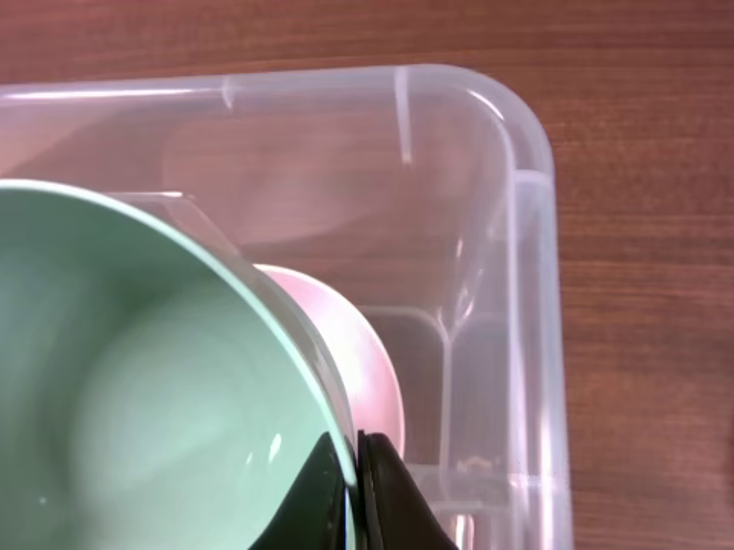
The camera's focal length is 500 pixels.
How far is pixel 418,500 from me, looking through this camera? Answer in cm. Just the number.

6.6

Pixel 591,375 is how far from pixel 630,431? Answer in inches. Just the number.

1.0

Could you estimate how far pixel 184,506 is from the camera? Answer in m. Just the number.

0.137

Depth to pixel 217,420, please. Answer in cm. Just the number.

14.0

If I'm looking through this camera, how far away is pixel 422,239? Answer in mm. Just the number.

247

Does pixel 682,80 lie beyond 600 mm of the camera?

no

